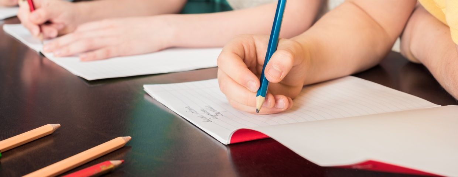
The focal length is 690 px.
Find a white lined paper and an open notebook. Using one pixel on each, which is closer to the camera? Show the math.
White lined paper: pixel (301, 110), depth ≈ 57.4 cm
Open notebook: pixel (124, 62), depth ≈ 72.8 cm
Compare the depths: 57.4 < 72.8
Answer: white lined paper
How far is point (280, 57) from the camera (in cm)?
53.8
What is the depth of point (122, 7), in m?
0.92
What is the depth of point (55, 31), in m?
0.84
